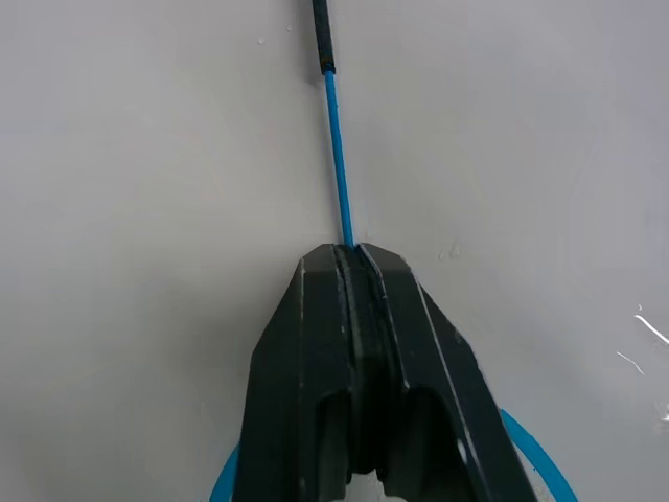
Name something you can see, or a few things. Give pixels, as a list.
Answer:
- net [338, 168]

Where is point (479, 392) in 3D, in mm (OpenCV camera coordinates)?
(21, 21, 58)

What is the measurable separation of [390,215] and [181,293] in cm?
5.2

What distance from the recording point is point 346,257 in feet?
0.27

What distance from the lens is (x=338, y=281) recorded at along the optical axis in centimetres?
7.0

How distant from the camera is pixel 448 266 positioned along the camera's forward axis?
0.10 m

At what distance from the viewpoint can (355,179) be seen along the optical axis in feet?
0.33

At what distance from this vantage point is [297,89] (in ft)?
0.32

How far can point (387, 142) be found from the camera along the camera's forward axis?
101mm

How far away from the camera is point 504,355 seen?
0.10 meters

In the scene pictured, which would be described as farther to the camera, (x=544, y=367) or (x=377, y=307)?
(x=544, y=367)

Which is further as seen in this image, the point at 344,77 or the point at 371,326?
the point at 344,77

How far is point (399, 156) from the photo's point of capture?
0.10 metres

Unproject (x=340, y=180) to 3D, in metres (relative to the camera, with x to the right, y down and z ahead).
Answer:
(0.001, -0.016, 0.098)

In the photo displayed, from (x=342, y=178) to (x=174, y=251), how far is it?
1.68 inches

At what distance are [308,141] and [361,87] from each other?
0.02 metres

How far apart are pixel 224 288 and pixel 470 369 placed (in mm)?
56
